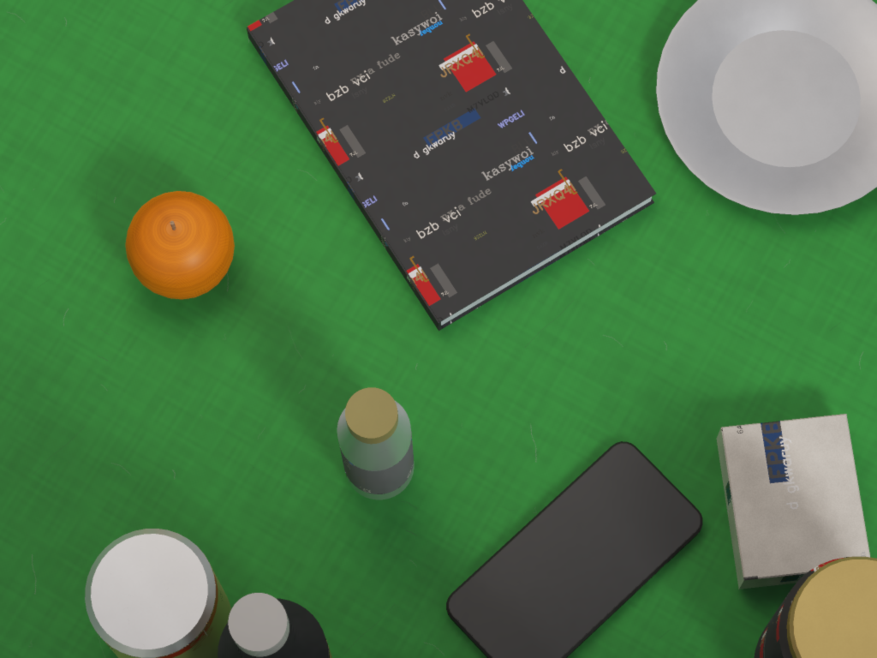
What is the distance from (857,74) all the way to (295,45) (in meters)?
0.365

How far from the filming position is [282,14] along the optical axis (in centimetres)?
152.2

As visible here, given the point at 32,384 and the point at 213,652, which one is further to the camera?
the point at 32,384

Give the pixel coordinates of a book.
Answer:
(453, 137)

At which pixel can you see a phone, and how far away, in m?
[576,559], 1.422 m

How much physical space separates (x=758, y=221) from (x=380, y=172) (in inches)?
9.58

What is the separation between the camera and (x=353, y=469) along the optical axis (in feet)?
4.546

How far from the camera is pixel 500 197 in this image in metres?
1.483

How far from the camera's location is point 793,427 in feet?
4.669

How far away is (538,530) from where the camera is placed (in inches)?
56.19

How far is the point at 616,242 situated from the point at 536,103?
0.339 ft

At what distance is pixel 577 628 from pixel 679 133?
32.6cm

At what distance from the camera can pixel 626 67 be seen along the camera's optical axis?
60.13 inches

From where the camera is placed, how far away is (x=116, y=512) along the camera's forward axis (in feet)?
4.732

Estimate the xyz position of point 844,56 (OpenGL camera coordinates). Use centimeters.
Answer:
(26.5, 17.8, -152.3)

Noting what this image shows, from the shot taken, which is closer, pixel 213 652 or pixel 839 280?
pixel 213 652

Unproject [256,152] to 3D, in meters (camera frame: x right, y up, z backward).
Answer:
(-0.118, 0.114, -1.512)

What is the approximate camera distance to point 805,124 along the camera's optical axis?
59.42 inches
